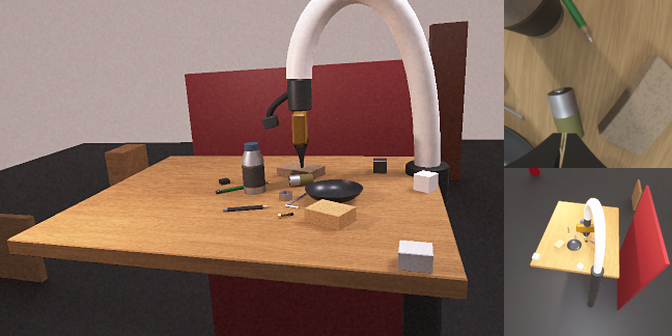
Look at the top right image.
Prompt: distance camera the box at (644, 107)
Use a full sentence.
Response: The camera is separated from the box at (644, 107) by 116 millimeters.

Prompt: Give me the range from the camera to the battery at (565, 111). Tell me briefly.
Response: The battery at (565, 111) sits 109 millimeters from the camera.

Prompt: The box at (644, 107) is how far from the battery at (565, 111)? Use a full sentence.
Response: The 3D distance between the battery at (565, 111) and the box at (644, 107) comes to 73 millimeters.

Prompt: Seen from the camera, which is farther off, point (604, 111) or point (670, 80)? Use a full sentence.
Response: Between point (670, 80) and point (604, 111), the one that lies farther from the camera is point (604, 111).

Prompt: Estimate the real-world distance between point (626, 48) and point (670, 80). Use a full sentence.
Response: Taking depth into account, point (626, 48) and point (670, 80) are 54 millimeters apart.

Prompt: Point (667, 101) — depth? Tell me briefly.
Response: Point (667, 101) sits 116 millimeters from the camera.

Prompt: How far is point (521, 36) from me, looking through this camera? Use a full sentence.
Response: The distance from the camera to point (521, 36) comes out to 118 millimeters.

